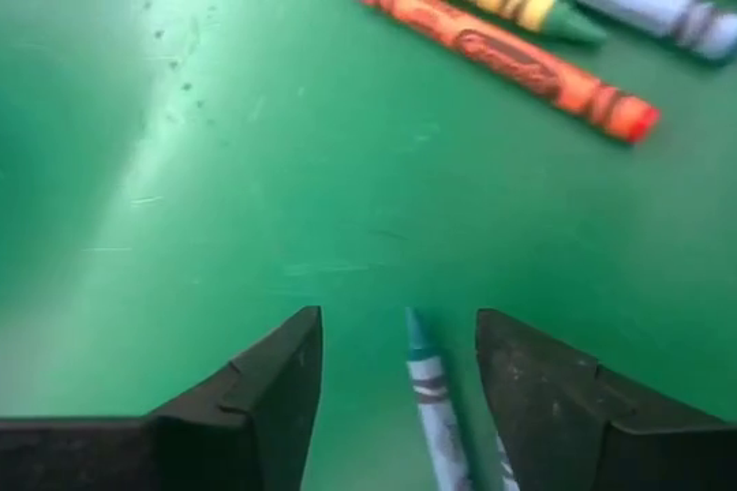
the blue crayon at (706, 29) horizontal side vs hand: Right.
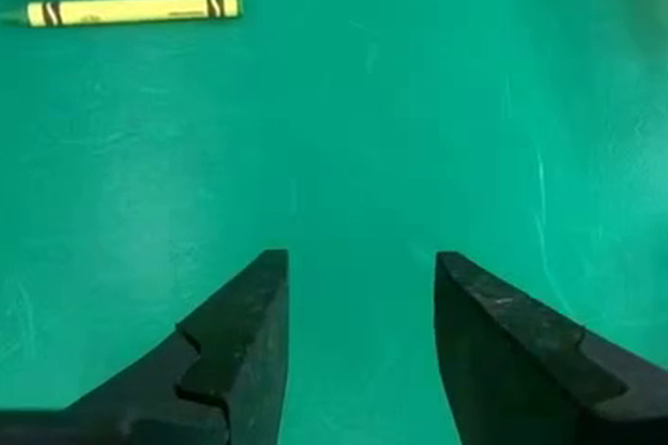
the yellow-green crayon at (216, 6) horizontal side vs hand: Left.
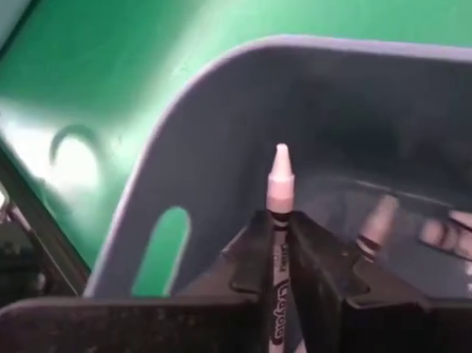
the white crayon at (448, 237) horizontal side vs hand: Right.
